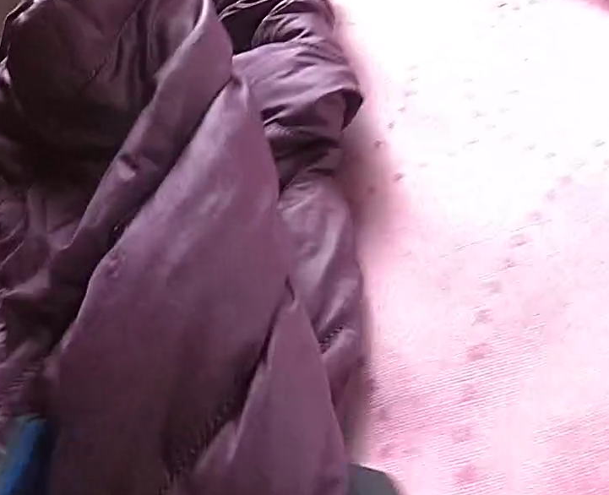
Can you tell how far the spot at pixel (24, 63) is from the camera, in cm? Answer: Around 11.1 centimeters
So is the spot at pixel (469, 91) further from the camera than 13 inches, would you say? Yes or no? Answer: No
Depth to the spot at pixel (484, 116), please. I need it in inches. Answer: Around 6.3 inches
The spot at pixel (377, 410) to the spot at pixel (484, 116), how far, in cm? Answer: Around 9.9 centimeters
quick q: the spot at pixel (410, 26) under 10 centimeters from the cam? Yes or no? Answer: No
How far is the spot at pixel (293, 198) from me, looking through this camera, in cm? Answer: Around 14.2 centimeters
